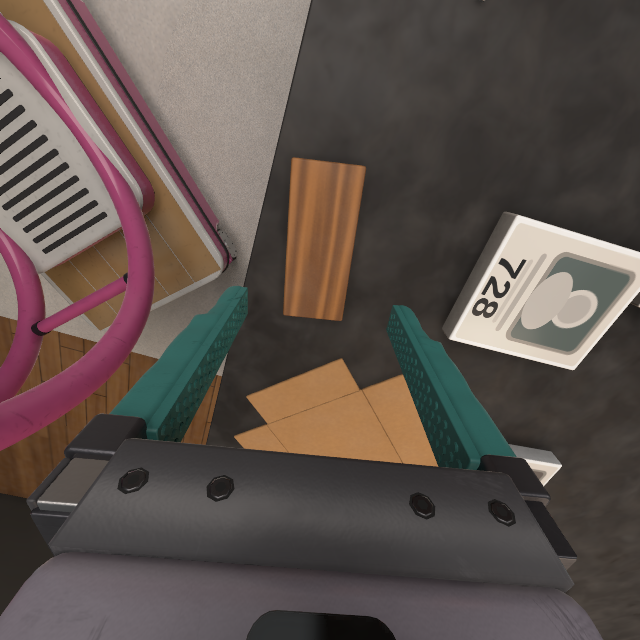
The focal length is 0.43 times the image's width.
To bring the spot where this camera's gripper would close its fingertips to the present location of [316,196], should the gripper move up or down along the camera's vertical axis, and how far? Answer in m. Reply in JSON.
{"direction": "up", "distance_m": 0.096}

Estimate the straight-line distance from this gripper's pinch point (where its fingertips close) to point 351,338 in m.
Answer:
0.150

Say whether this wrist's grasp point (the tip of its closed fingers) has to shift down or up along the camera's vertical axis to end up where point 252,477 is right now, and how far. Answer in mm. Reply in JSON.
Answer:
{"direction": "down", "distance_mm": 36}

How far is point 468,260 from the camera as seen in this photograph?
27.1 cm

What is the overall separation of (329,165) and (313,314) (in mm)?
132

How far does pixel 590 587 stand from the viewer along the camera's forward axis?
558 millimetres

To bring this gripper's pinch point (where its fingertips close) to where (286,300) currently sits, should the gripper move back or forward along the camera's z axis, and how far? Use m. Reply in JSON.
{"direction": "forward", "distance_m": 0.118}

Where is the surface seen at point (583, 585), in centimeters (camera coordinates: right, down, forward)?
(49.8, 50.1, 55.4)

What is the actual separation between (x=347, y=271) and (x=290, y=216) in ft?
0.230

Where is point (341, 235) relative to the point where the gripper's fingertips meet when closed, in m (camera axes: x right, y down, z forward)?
(0.019, -0.068, 0.089)

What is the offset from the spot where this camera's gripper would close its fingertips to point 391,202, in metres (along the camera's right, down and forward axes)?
(0.061, -0.094, 0.081)

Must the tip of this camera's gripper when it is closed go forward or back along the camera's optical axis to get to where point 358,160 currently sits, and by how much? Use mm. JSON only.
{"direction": "forward", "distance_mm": 67}

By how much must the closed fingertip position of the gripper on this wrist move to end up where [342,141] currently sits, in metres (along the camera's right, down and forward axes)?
(0.018, -0.133, 0.061)

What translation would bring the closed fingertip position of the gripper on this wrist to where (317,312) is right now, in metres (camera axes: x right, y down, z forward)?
(-0.002, -0.001, 0.124)

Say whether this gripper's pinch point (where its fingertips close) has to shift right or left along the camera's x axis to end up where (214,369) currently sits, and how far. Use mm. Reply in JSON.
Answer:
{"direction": "left", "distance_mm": 41}

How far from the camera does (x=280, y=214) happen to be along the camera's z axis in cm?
25.5

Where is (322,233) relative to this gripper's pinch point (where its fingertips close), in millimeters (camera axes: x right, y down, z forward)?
(3, -69, 88)

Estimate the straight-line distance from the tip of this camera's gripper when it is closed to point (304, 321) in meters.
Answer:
0.137

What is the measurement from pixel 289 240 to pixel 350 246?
54 millimetres

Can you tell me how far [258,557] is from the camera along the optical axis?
44mm
